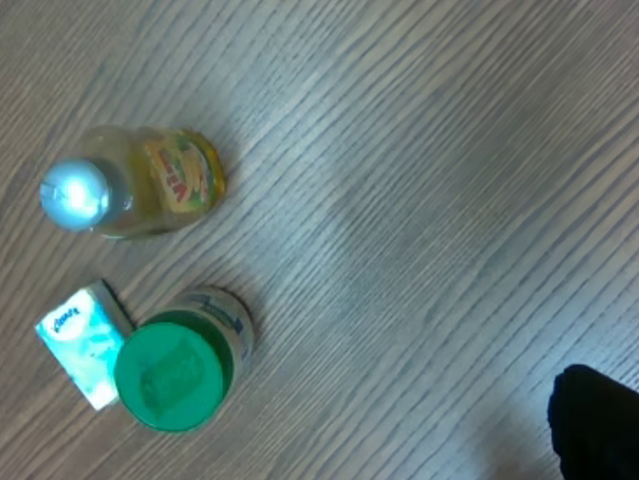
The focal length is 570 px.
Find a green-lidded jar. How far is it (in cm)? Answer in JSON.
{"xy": [186, 352], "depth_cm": 32.1}
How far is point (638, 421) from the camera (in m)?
0.074
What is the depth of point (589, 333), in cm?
36.4
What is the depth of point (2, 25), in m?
0.416
